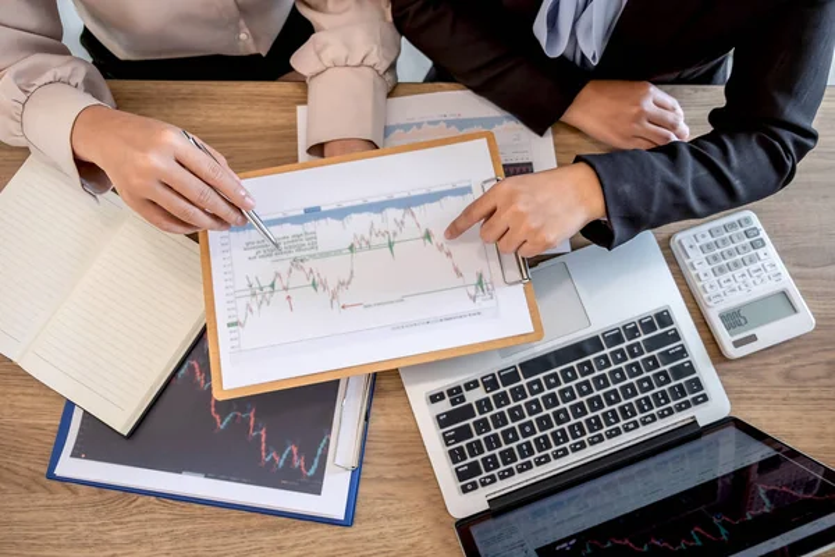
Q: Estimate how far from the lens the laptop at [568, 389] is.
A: 908mm
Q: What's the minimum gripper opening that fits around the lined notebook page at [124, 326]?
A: 129mm
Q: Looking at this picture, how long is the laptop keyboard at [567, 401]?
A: 264mm
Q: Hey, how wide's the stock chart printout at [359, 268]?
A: 196mm
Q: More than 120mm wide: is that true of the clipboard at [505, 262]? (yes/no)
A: yes
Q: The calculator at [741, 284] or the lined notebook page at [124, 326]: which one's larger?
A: the lined notebook page
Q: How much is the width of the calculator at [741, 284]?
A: 97mm
